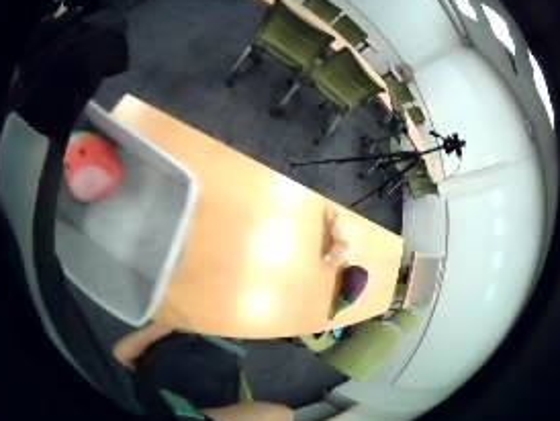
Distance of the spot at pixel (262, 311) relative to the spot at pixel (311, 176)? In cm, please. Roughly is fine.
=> Around 119 centimeters
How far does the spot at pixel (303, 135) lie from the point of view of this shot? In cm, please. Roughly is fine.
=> Around 135 centimeters
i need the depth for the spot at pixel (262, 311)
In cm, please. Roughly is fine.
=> Around 35 centimeters
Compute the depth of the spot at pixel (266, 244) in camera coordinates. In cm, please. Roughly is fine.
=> Around 37 centimeters
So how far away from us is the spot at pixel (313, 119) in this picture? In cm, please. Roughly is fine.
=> Around 144 centimeters
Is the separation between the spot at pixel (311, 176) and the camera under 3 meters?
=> Yes
